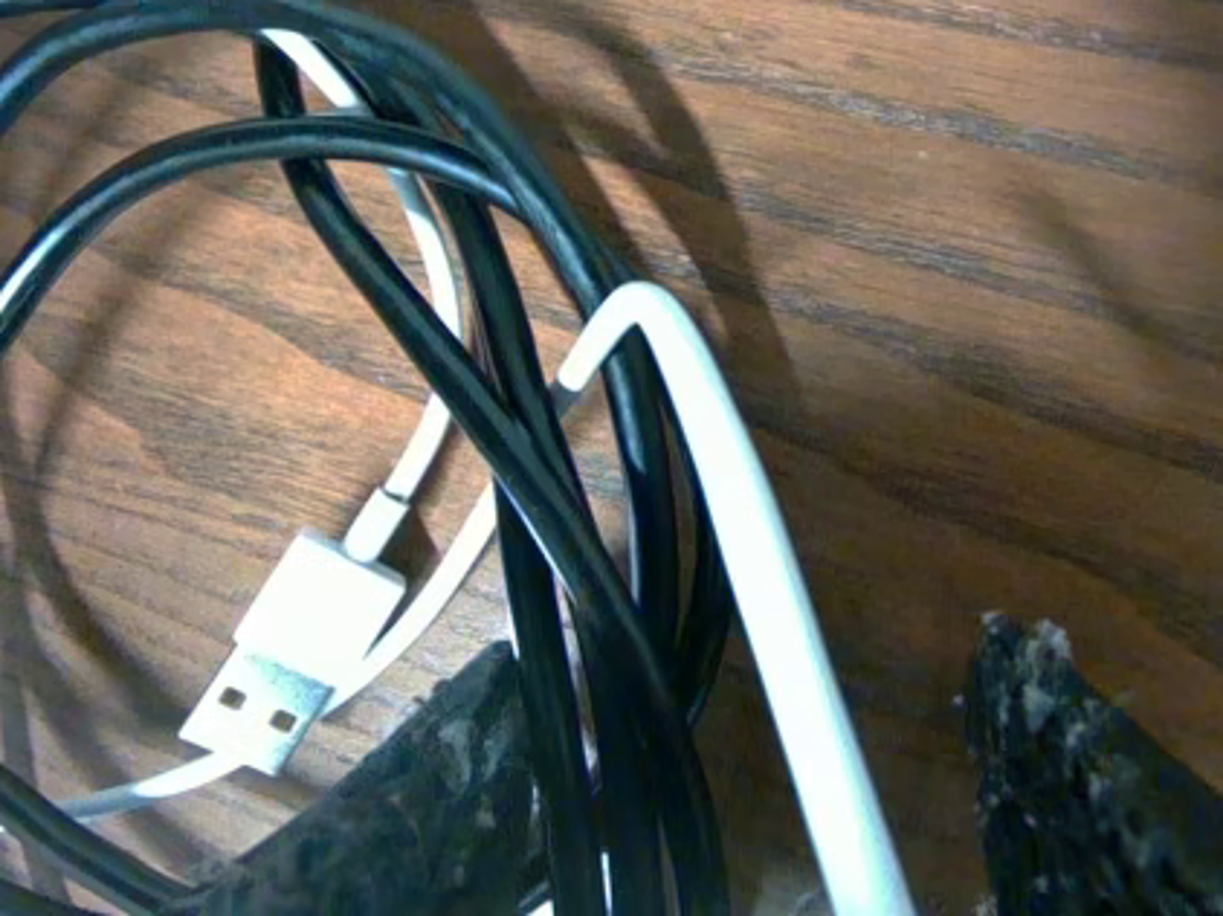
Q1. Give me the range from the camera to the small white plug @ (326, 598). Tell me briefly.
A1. Relative to the camera, the small white plug @ (326, 598) sits at a depth of 112 mm.

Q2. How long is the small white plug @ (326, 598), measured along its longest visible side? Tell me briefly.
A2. The longest measurement of the small white plug @ (326, 598) is around 29 mm.

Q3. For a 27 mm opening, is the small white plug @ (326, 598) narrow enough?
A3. Yes.

